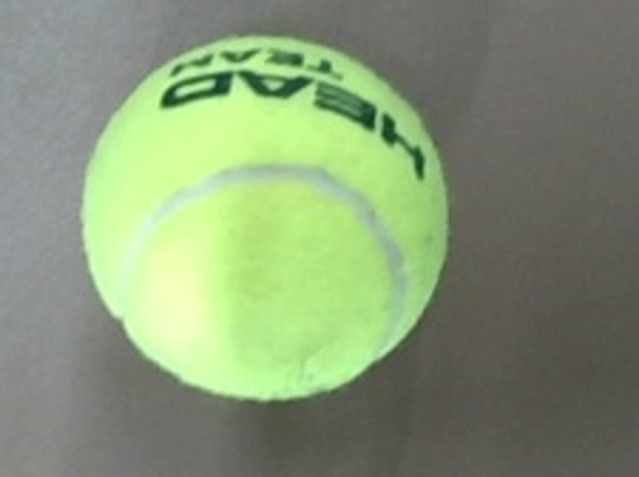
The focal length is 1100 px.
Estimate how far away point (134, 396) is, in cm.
23.2
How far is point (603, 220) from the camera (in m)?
0.229
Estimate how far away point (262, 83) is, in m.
0.180
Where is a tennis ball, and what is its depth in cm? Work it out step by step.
Position in the image: (268, 185)
Opposite edges: (83, 218), (447, 218)
Size in pixels = 447 - 83 = 364 px
Actual size ~ 6.3 cm
Distance from the camera = focal length * actual size / size in pixels = 1100 * 6.3 / 364 = 19.0 cm
